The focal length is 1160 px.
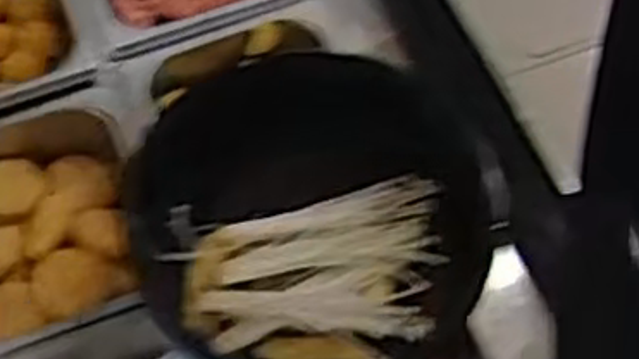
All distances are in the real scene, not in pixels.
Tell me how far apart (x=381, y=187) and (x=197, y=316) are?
5.96 inches

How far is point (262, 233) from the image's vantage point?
0.73 meters

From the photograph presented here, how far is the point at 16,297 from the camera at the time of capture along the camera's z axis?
0.77m

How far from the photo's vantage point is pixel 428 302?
715 mm

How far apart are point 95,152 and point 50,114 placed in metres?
0.04

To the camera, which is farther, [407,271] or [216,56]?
[216,56]

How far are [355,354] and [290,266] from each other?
0.220ft

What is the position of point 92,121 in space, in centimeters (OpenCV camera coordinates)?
(-16.2, -4.1, 82.6)

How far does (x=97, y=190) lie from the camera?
0.83 metres

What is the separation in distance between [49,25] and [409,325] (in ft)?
1.25

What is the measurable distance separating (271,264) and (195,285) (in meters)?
0.05

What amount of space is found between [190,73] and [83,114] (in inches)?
3.32

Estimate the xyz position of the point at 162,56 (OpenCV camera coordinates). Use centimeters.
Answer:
(-11.4, -8.9, 84.1)

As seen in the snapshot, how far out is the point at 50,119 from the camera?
81.8 cm

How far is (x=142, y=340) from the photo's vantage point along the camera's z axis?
743mm

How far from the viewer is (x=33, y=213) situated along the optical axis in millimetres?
793

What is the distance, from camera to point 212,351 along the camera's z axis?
0.69 metres

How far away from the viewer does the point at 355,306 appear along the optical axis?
2.323 ft

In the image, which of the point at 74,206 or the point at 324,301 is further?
the point at 74,206

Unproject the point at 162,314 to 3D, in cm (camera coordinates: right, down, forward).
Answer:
(-9.5, 8.2, 70.1)

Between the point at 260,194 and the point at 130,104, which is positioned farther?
the point at 130,104
